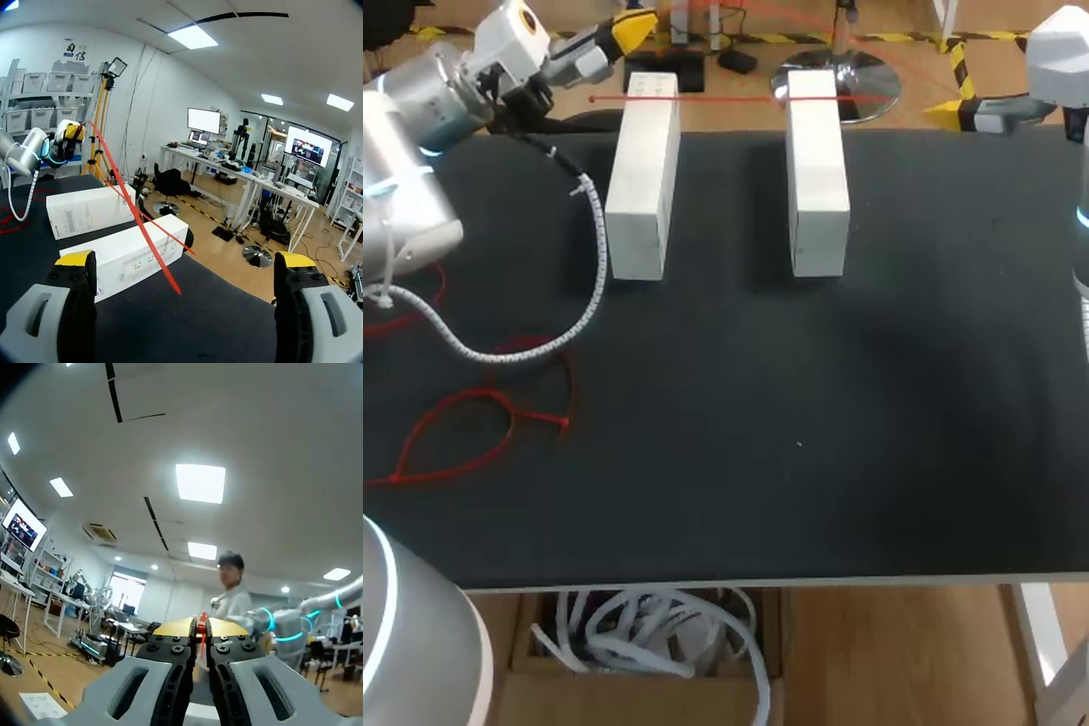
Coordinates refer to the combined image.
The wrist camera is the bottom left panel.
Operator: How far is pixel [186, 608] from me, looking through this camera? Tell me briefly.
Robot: Roughly 4.8 m.
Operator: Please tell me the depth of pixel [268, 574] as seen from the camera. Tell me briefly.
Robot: 3.7 m, roughly.
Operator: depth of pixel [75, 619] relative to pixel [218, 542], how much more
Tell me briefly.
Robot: Just about 0.6 m.
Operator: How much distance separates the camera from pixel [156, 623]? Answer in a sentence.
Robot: Pixel [156, 623] sits about 2.8 m away.
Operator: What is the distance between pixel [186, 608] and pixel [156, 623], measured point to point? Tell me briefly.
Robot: 2.2 m or so.
